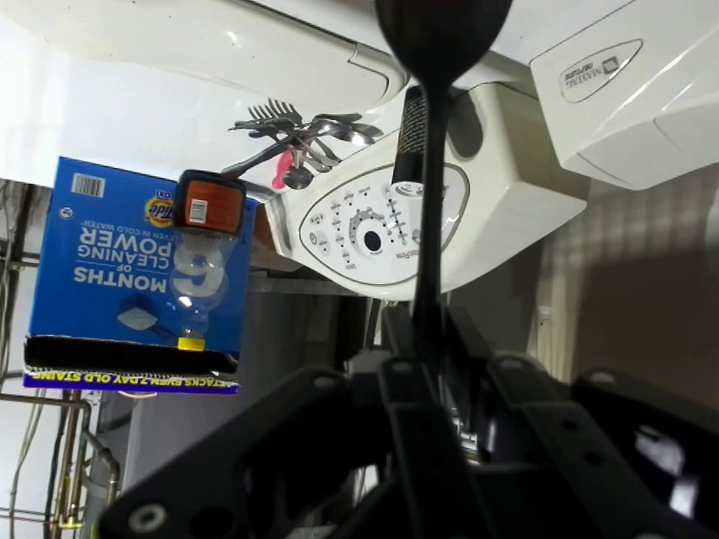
Between the spoon near (x=436, y=142) and the box near (x=106, y=259), the more distant from the lens is the box.
The depth of the spot at pixel (x=489, y=144) is 47.9 cm.
The Euclidean distance from the spoon near (x=436, y=142) to the box near (x=106, y=259) measures 70.1 cm.
Along the optical axis, the spot at pixel (x=77, y=464) is offset behind the spot at pixel (x=676, y=329) by 112.5 cm.
Seen from the camera, the spot at pixel (x=371, y=65) lies at a depth of 43.7 cm.
